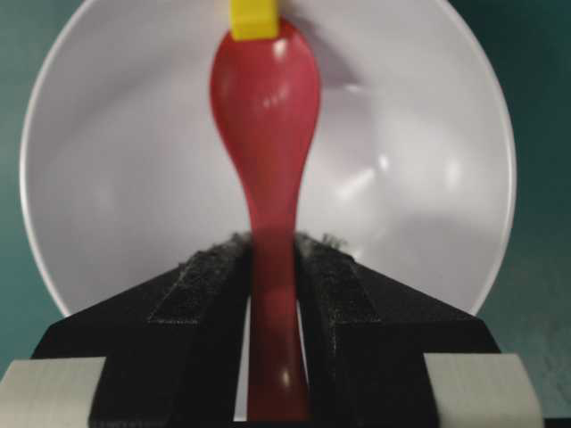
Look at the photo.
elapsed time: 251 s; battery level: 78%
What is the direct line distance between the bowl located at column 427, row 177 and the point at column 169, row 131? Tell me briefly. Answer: 9.8 centimeters or so.
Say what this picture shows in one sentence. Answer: A gripper's dark fingers are around the handle of a red spoon-like utensil, which reaches over a white bowl towards a small yellow object.
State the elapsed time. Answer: 251 s
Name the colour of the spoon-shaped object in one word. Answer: Red
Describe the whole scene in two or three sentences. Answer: A red spoon-shaped object extends up from between dark gripper fingers over a round white bowl. A small yellow block-like object is at the top edge of the view, touching or just behind the spoon's tip. The surface around the bowl is dark green.
